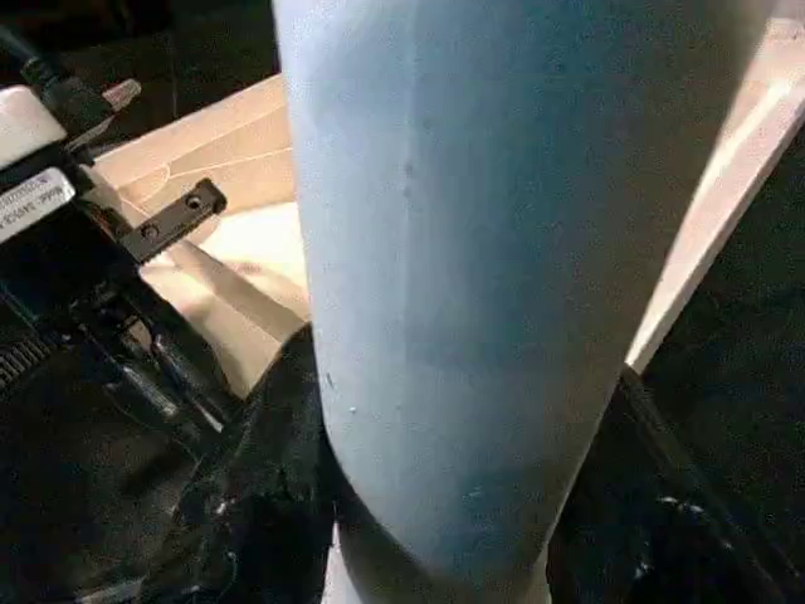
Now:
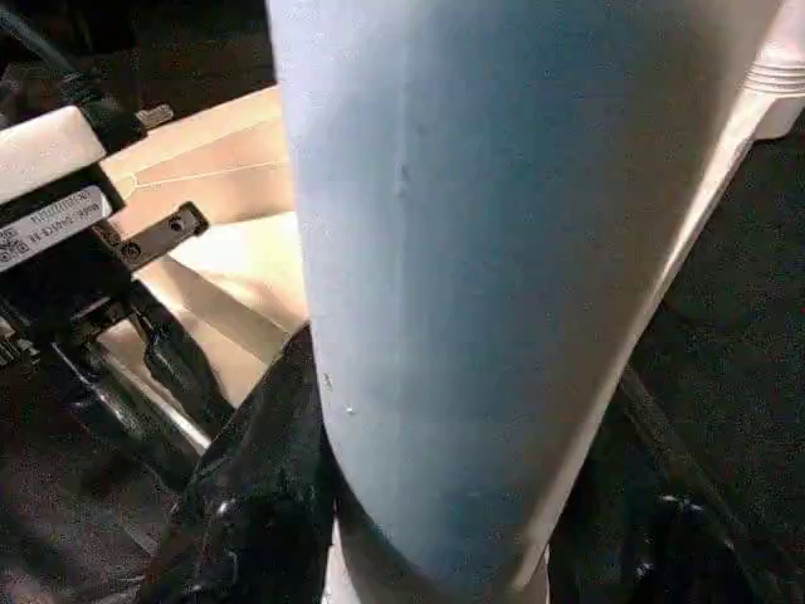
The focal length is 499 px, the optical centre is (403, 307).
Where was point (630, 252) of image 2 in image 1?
on the gripper
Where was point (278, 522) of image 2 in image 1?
on the gripper
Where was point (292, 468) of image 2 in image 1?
on the gripper
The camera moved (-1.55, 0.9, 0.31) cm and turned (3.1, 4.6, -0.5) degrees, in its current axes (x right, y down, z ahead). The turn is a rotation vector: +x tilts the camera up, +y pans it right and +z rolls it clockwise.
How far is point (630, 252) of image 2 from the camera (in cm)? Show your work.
In image 1: it moves with the camera, so can't triangulate
Estimated depth ≈ 4.7 cm
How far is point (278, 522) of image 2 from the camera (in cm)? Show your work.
In image 1: it moves with the camera, so can't triangulate
Estimated depth ≈ 5.9 cm
